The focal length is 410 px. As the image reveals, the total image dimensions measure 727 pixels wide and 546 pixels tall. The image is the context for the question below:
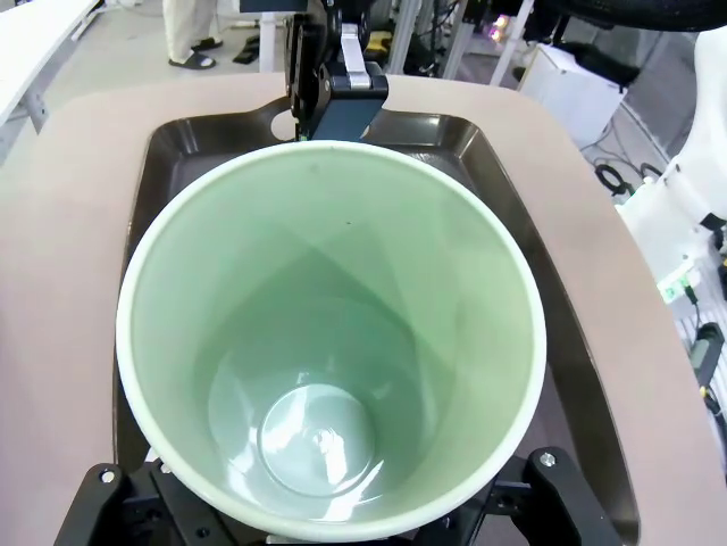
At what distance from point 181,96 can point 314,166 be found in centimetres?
34.3

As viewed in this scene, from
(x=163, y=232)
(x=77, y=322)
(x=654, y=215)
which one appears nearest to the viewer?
(x=163, y=232)

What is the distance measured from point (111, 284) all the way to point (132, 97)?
23.5cm

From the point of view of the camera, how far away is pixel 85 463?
7.27 inches

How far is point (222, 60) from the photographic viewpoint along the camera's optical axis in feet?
6.51

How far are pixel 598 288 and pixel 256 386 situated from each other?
29.4 centimetres

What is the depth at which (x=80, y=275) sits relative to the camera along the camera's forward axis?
24.6cm

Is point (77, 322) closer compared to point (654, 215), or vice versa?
point (77, 322)

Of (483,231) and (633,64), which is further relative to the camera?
(633,64)

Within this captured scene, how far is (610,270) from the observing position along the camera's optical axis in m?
0.33

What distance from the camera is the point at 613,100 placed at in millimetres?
1656

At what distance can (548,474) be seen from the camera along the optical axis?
0.280ft

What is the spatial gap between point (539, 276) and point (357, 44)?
0.663 feet

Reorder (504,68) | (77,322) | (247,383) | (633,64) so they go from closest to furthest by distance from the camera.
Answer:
(247,383) → (77,322) → (504,68) → (633,64)

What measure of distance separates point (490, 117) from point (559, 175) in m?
0.10

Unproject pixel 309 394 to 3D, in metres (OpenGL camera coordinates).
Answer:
(-0.020, -0.050, -0.177)

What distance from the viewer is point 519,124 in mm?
426

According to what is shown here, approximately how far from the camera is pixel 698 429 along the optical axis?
25.2 centimetres

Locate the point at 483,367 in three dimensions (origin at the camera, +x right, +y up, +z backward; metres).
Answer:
(0.035, -0.024, -0.108)

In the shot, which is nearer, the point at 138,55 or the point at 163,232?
the point at 163,232

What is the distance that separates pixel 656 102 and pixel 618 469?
10.691 ft

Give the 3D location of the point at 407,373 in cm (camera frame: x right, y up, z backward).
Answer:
(1.9, -3.4, -15.0)

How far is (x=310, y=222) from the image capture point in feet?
0.40
